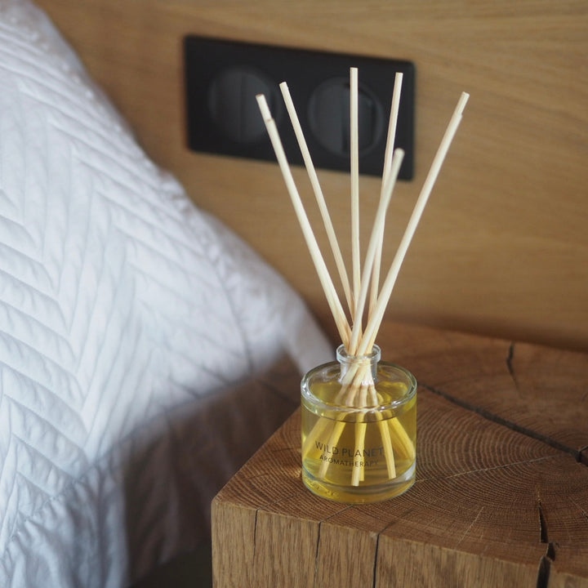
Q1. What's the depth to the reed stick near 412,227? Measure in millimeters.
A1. 671 mm

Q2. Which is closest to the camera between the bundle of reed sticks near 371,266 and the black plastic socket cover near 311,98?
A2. the bundle of reed sticks

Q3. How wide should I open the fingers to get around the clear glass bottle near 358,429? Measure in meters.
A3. 0.063 m

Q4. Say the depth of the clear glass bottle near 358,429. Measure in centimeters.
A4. 69.9 cm

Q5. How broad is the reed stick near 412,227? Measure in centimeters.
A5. 0.4 cm

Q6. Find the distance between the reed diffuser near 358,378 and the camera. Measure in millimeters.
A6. 707 mm

